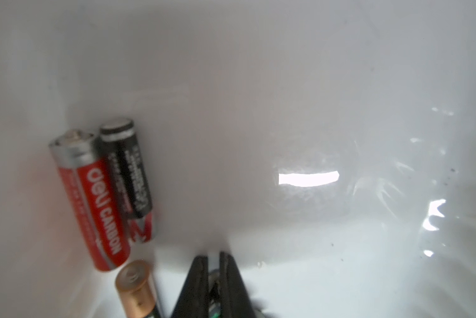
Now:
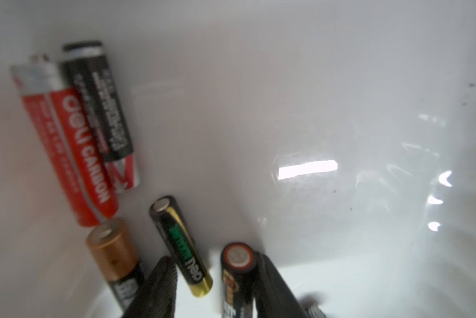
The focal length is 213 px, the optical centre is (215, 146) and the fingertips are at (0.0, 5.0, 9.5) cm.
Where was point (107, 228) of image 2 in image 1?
[132, 274]
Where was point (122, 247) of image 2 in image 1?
[147, 291]
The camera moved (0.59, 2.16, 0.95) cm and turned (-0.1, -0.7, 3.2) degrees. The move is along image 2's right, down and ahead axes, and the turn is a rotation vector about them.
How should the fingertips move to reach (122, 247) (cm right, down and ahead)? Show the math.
Match in image 1: (147, 291)
Lens distortion: small, but non-square pixels can throw off triangulation
Depth by eye: about 8.0 cm
Right of the camera: about -3.5 cm
Down from the camera: about 3.6 cm
Offset = (right, down, depth) - fingertips = (-3.5, 3.6, 8.0) - (0.0, 5.0, 9.5) = (-3.5, -1.4, -1.5) cm
Is that point where the fingertips would close? no
